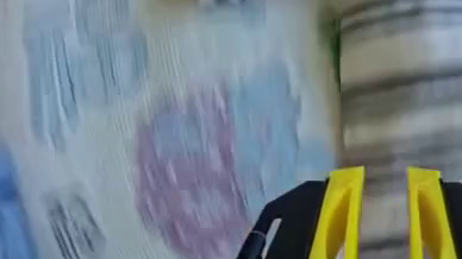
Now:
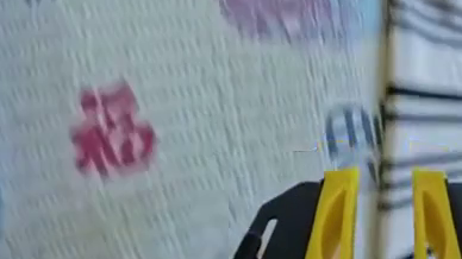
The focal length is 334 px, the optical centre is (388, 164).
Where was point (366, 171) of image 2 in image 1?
out of view
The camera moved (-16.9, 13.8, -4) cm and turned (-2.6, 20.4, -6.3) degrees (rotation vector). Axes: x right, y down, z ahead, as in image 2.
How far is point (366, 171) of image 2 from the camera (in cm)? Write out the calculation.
Match in image 1: out of view, so can't triangulate
Depth by eye ≈ 22.6 cm
